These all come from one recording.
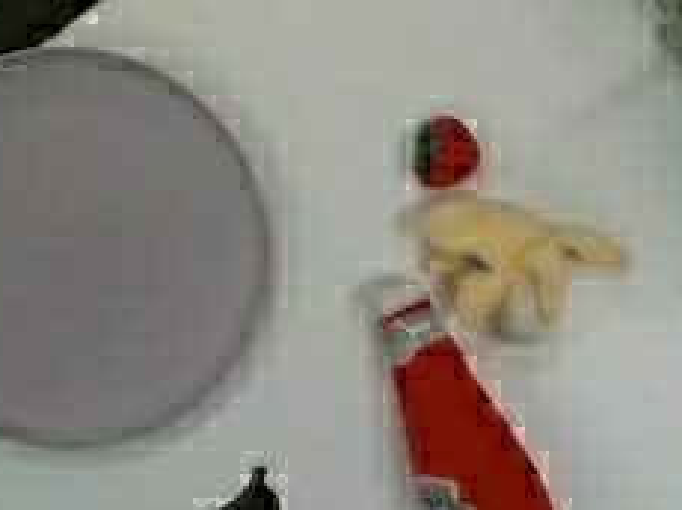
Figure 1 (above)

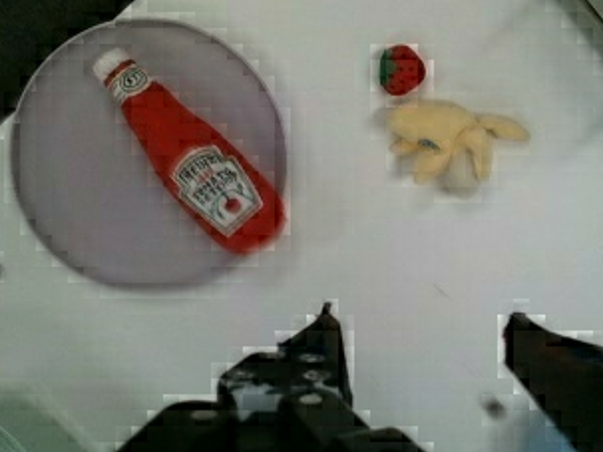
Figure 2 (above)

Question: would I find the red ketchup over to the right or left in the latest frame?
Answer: Left.

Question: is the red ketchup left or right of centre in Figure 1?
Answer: Right.

